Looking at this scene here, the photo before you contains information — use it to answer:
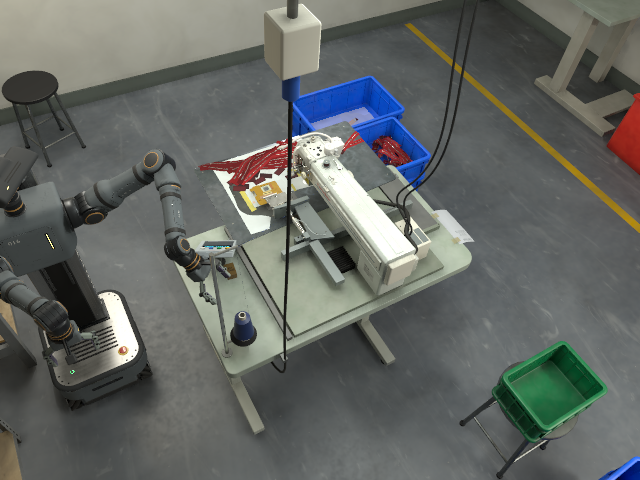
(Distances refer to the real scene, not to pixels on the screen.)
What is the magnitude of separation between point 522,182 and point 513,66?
1438 millimetres

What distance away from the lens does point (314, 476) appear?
245.7cm

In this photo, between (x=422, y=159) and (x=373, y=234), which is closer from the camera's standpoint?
(x=373, y=234)

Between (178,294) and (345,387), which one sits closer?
(345,387)

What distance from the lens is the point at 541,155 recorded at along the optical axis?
3937mm

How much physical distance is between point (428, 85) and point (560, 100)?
3.477 feet

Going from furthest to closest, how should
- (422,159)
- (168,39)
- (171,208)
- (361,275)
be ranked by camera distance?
(168,39) → (422,159) → (361,275) → (171,208)

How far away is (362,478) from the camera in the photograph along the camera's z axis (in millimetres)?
2464

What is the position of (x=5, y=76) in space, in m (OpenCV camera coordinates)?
(-2.093, -1.088, 3.571)

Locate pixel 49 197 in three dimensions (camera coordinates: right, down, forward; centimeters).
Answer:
(-91.6, -14.4, 181.7)

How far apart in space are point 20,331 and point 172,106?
6.460 ft

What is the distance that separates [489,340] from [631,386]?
75.5cm

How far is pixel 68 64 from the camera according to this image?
372.3 centimetres

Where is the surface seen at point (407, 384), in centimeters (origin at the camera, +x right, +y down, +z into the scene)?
(45.0, 74.4, 276.3)

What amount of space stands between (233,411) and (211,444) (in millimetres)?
182

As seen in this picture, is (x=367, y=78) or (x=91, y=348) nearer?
(x=91, y=348)

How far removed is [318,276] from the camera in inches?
85.92

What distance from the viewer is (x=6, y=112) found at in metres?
3.735

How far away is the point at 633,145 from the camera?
3.833 meters

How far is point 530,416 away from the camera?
6.763 ft

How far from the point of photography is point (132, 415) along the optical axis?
8.459 ft

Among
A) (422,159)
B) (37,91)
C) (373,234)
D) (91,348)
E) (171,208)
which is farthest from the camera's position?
(37,91)

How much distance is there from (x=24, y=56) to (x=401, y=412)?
3.253 meters
